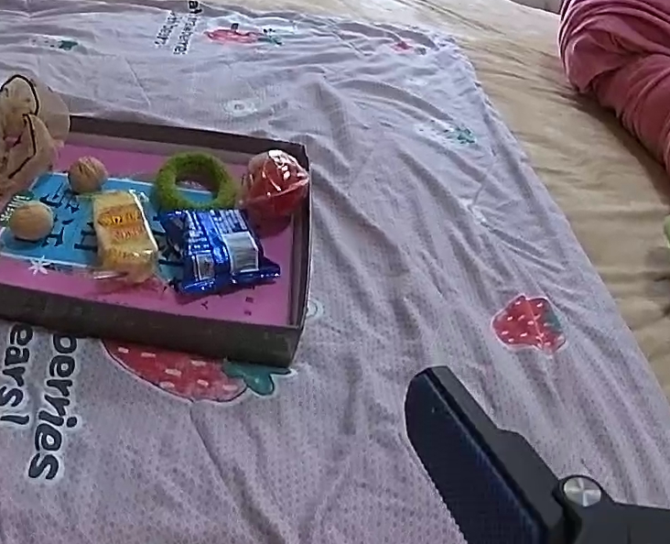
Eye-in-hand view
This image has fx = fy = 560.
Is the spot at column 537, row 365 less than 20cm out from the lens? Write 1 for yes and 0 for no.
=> 0
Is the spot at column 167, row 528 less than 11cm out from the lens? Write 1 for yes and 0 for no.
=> 0
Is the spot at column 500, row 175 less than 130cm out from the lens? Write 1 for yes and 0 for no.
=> 1
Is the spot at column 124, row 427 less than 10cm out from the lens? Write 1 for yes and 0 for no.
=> 0
